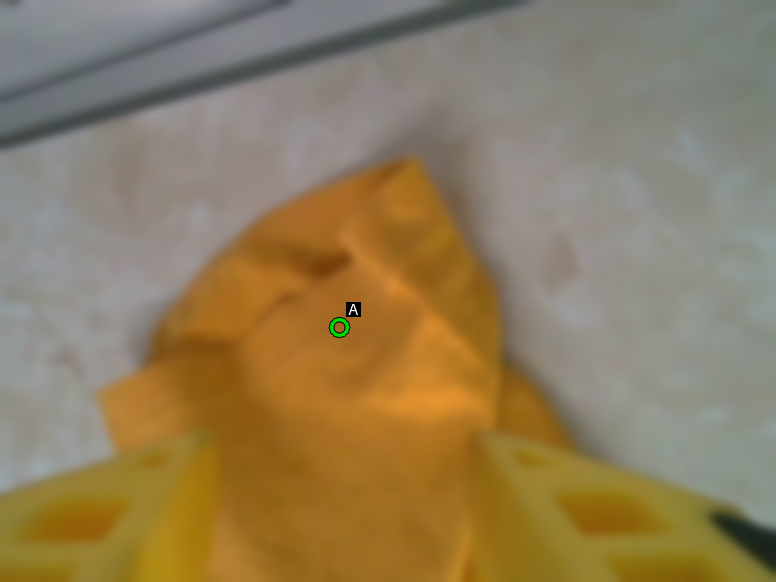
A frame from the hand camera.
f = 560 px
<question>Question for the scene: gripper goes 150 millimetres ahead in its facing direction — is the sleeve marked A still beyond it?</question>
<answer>No</answer>
